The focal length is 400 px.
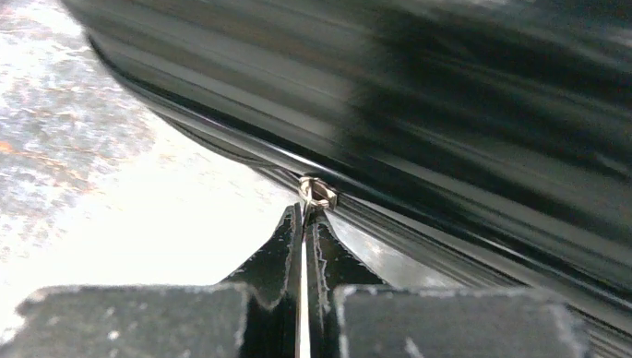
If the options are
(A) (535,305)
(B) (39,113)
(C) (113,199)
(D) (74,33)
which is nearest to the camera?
(A) (535,305)

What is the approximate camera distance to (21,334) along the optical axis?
3.2 centimetres

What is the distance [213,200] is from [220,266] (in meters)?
0.042

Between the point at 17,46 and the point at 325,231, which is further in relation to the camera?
the point at 17,46

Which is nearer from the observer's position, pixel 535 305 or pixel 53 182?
pixel 535 305

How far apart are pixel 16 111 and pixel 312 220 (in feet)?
0.959

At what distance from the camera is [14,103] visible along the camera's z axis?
30.0cm

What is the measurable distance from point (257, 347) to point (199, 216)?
219mm

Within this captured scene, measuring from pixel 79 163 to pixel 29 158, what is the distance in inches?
1.64

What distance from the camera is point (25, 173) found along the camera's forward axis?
275mm

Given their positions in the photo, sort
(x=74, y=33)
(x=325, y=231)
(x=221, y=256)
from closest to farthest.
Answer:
(x=325, y=231), (x=221, y=256), (x=74, y=33)

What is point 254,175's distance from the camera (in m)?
0.257

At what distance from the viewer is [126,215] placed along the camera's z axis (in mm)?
256

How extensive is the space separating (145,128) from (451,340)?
28.5cm

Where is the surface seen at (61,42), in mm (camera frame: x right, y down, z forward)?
(-209, -112, 318)

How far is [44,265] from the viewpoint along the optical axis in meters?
0.249

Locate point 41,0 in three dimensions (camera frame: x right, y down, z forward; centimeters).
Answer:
(-24.2, -15.7, 34.0)

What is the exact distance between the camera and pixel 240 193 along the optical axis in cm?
25.4

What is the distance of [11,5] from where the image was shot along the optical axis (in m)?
0.341

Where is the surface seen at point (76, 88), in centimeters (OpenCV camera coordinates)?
(-18.4, -7.0, 29.9)

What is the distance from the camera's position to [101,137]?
0.280m

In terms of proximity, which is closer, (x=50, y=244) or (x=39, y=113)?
(x=50, y=244)

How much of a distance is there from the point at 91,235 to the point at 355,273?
22.8 cm
